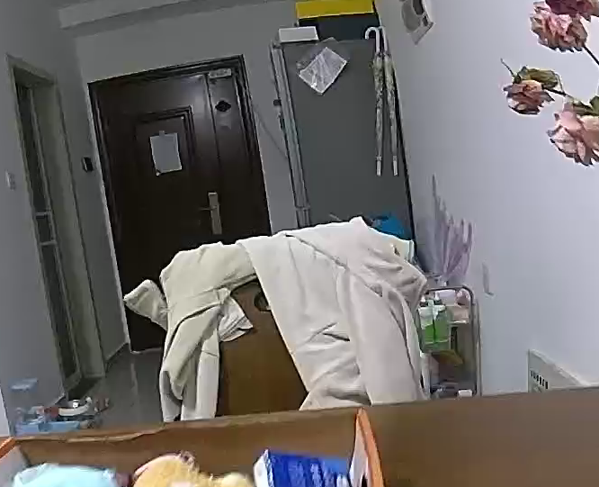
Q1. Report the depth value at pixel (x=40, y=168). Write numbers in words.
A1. three hundred ninety-four centimetres

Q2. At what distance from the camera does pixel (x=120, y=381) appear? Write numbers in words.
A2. four hundred seven centimetres

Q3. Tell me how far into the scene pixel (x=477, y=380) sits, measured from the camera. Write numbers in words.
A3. two hundred nineteen centimetres

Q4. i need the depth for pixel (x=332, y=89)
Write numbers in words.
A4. three hundred seventeen centimetres

